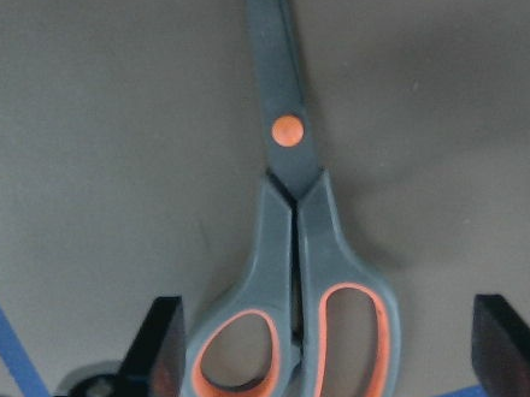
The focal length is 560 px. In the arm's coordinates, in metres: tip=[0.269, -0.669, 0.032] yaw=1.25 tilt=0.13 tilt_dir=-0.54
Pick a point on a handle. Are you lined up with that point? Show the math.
Handle: at (331, 267)
Spot straight below the gripper: (321, 301)
Error right in the image ≈ 0.003 m
Error up in the image ≈ 0.013 m
Image right, in the arm's axes = (cos(yaw), sin(yaw)) = (cos(1.25), sin(1.25)) = (0.315, 0.949)
Image up, in the arm's axes = (-sin(yaw), cos(yaw)) = (-0.949, 0.315)
Move = error right × image right + error up × image up = 0.003 × (0.315, 0.949) + 0.013 × (-0.949, 0.315) = (-0.011, 0.007) m
Goal = tip + move = (0.269, -0.669) + (-0.011, 0.007) = (0.258, -0.662) m
Distance to move = √((-0.011)² + 0.007²) = 0.013 m
Lined up (within 0.02 m)? 0.013 < 0.02, so yes
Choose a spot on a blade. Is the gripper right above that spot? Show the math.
Blade: at (294, 165)
Spot straight below the gripper: (321, 301)
Error right in the image ≈ -0.009 m
Error up in the image ≈ 0.047 m
Image right, in the arm's axes = (cos(yaw), sin(yaw)) = (cos(1.25), sin(1.25)) = (0.315, 0.949)
Image up, in the arm's axes = (-sin(yaw), cos(yaw)) = (-0.949, 0.315)
Move = error right × image right + error up × image up = -0.009 × (0.315, 0.949) + 0.047 × (-0.949, 0.315) = (-0.047, 0.006) m
Goal = tip + move = (0.269, -0.669) + (-0.047, 0.006) = (0.222, -0.663) m
Distance to move = √((-0.047)² + 0.006²) = 0.047 m
Lined up (within 0.02 m)? 0.047 ≥ 0.02, so no
